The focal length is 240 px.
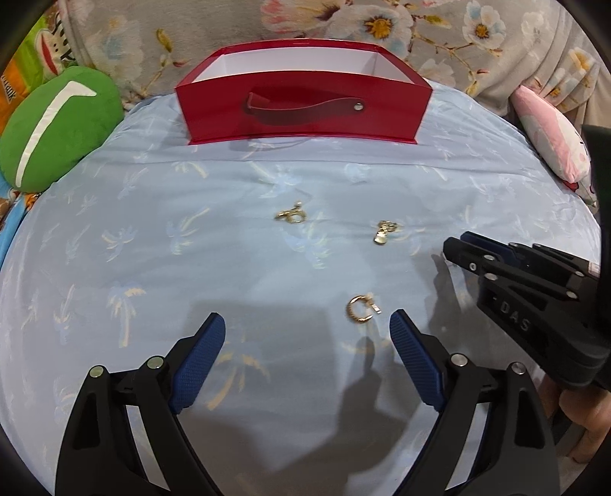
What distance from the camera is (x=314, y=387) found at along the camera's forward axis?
11.5cm

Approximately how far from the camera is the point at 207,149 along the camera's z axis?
0.265 m

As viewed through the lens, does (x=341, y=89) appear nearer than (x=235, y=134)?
Yes

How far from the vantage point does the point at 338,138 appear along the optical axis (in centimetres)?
28.1

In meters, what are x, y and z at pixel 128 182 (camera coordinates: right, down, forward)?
(-0.220, -0.081, 0.224)

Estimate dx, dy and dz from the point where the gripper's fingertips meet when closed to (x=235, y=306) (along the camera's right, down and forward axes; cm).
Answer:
(-4.5, 0.4, 1.3)

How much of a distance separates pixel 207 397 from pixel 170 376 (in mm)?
60

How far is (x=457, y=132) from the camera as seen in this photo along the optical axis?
34.8 centimetres

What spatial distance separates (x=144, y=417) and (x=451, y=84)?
2.656 feet

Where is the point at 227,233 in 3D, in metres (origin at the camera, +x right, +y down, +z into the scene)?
(-0.062, -0.011, 0.180)

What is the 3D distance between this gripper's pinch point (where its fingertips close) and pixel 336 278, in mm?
38

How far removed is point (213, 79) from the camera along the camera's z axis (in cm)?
20.4

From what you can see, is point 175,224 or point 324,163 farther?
point 324,163

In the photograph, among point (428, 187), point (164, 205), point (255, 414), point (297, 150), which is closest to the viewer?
point (255, 414)

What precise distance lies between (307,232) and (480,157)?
346mm

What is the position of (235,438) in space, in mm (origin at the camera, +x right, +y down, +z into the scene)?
(-39, 106, 94)

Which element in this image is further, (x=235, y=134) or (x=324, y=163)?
(x=235, y=134)

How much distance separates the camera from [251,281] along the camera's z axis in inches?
6.13

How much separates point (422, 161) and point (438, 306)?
198mm

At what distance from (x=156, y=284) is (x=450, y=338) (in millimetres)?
215

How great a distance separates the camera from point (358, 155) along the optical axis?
0.843 ft

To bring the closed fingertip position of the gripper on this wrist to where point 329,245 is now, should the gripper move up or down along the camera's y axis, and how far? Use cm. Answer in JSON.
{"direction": "up", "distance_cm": 3.6}

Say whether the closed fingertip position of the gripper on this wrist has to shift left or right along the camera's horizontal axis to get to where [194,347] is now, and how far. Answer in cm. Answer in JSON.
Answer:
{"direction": "left", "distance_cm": 4.4}

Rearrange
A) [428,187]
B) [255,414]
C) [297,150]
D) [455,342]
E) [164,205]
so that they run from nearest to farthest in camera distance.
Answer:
[255,414] < [455,342] < [164,205] < [428,187] < [297,150]

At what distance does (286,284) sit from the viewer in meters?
0.155

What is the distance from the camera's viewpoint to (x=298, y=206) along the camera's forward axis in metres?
0.197

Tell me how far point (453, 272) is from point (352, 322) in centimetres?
9.6
